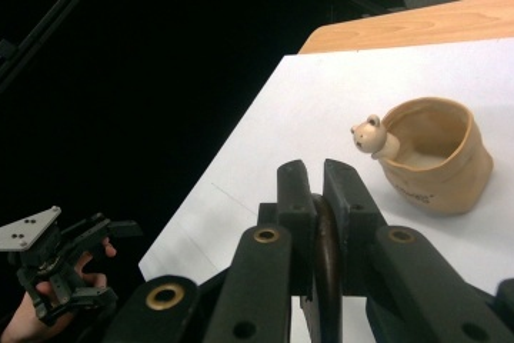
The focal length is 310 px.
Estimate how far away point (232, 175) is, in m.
0.529
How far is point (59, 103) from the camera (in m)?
0.914
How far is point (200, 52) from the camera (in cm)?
109.6
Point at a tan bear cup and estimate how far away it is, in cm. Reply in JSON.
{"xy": [424, 142], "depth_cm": 29.2}
